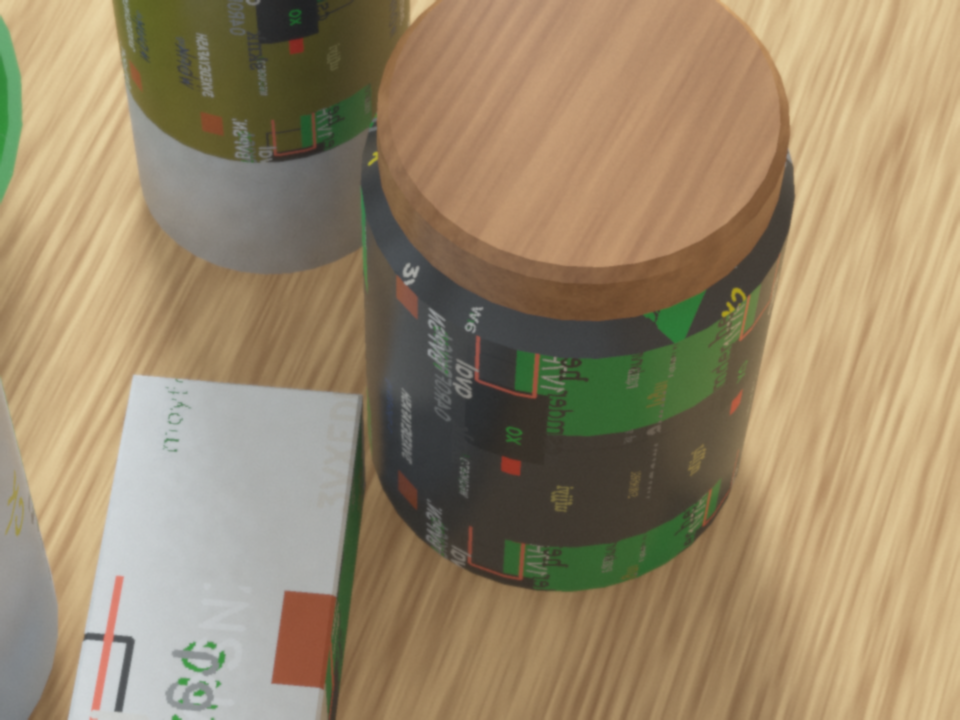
I'd like the distance from the camera to the spot at (749, 443). Give it in cm. Format: JSON Answer: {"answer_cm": 53}
depth from camera for the jar at (570, 278)
Give it in cm. Format: JSON Answer: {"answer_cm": 42}
please estimate depth for the spot at (543, 366)
Give it in cm. Format: JSON Answer: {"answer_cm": 44}
Find out if the spot at (127, 718) is farther than 60 centimeters from the camera
Format: JSON Answer: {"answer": false}
Quick one: depth of the spot at (639, 13), in cm? Format: JSON Answer: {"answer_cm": 45}
